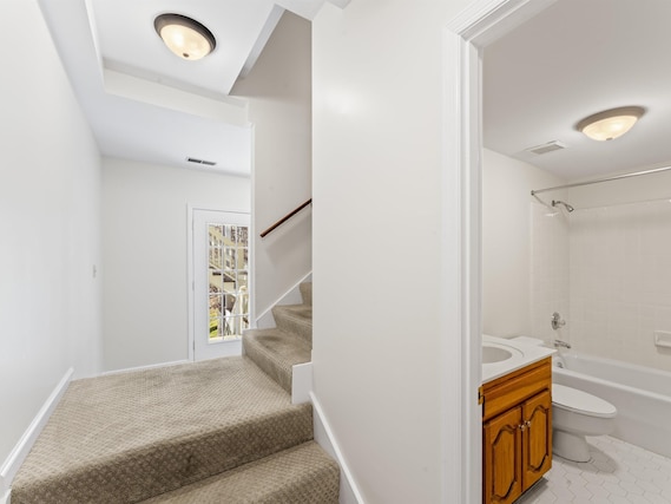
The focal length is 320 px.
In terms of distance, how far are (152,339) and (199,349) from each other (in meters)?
0.53

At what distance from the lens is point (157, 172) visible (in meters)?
3.75

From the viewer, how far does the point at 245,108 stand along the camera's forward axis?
271 cm

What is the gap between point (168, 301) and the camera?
3.78m

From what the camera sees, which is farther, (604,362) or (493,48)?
(604,362)

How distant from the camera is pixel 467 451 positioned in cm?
94

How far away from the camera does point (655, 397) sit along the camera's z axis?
2163mm

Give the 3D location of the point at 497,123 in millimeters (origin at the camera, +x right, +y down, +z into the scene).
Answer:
(1172, -930, 2248)

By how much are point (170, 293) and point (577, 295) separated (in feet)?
14.9

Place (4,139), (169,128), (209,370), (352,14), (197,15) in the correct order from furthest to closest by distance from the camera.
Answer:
(169,128)
(209,370)
(197,15)
(352,14)
(4,139)

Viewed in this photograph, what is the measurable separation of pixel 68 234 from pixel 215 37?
1.48m

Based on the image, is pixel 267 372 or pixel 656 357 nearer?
pixel 267 372

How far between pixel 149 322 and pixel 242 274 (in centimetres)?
114

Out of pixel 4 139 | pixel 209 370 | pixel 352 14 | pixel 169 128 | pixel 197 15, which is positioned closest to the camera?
pixel 4 139

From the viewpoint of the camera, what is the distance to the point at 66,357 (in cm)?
197

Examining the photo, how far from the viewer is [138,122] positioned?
8.70ft

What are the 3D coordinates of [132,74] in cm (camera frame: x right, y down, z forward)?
(-140, -123, 229)

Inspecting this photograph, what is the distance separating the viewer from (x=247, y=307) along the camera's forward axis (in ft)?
13.9

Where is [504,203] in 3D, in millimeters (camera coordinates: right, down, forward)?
(1510, -433, 2772)

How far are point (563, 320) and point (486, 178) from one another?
69.7 inches

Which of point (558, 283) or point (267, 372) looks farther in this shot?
point (558, 283)

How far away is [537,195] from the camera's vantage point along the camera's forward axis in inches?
121

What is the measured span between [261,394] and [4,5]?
6.12 feet
